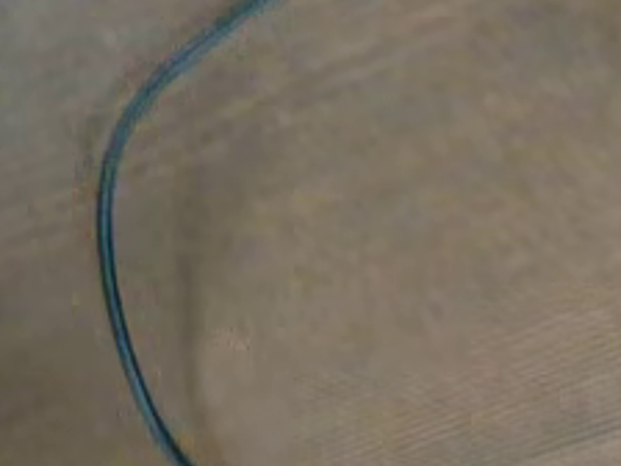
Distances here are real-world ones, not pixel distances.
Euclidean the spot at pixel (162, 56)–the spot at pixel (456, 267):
129 millimeters
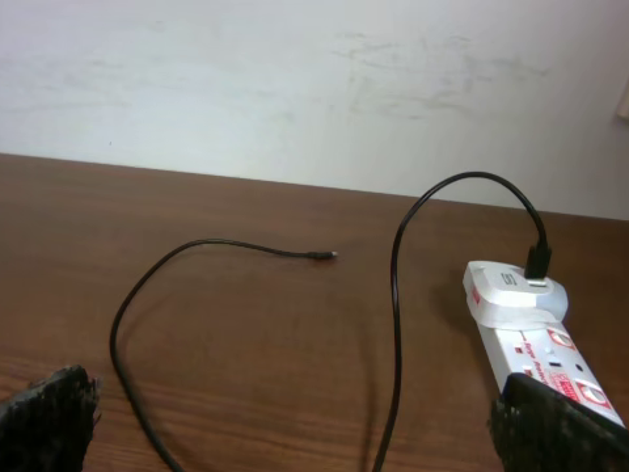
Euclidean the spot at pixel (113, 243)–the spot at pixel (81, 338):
146 millimeters
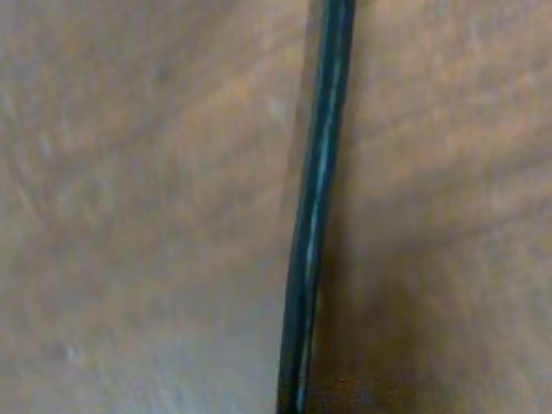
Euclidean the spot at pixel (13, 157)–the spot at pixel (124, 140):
25 millimeters
